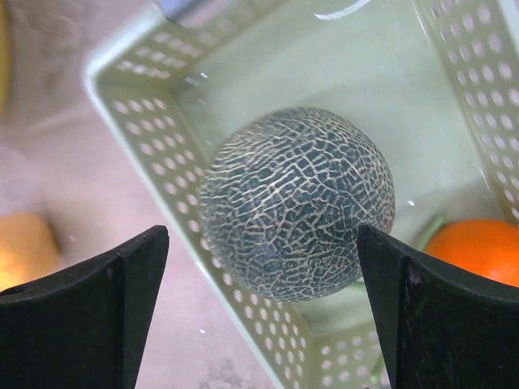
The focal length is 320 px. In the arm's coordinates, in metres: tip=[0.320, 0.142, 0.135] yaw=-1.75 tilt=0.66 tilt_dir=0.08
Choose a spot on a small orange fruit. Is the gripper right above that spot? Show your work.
Small orange fruit: pixel (482, 246)
Going straight down, the gripper lands at: (262, 232)
Gap right in the picture ~ 0.127 m
Gap up in the picture ~ -0.028 m
Picture right, in the arm's axes = (cos(yaw), sin(yaw)) = (cos(-1.75), sin(-1.75)) = (-0.178, -0.984)
Picture up, in the arm's axes = (-sin(yaw), cos(yaw)) = (0.984, -0.178)
Move = gap right * picture right + gap up * picture up = 0.127 * (-0.178, -0.984) + (-0.028) * (0.984, -0.178) = (-0.050, -0.120) m
Goal = tip + move = (0.320, 0.142) + (-0.050, -0.120) = (0.270, 0.022) m
Length of the move = sqrt((-0.050)**2 + (-0.120)**2) = 0.130 m
Lined up (within 0.02 m)? 0.130 >= 0.02, so no
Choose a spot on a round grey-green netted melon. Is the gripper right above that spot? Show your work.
Round grey-green netted melon: pixel (290, 186)
Going straight down, the gripper lands at: (262, 232)
Gap right in the picture ~ 0.012 m
Gap up in the picture ~ 0.022 m
Picture right, in the arm's axes = (cos(yaw), sin(yaw)) = (cos(-1.75), sin(-1.75)) = (-0.178, -0.984)
Picture up, in the arm's axes = (-sin(yaw), cos(yaw)) = (0.984, -0.178)
Move = gap right * picture right + gap up * picture up = 0.012 * (-0.178, -0.984) + 0.022 * (0.984, -0.178) = (0.020, -0.016) m
Goal = tip + move = (0.320, 0.142) + (0.020, -0.016) = (0.340, 0.126) m
Length of the move = sqrt(0.020**2 + (-0.016)**2) = 0.026 m
Lined up (within 0.02 m)? 0.026 >= 0.02, so no
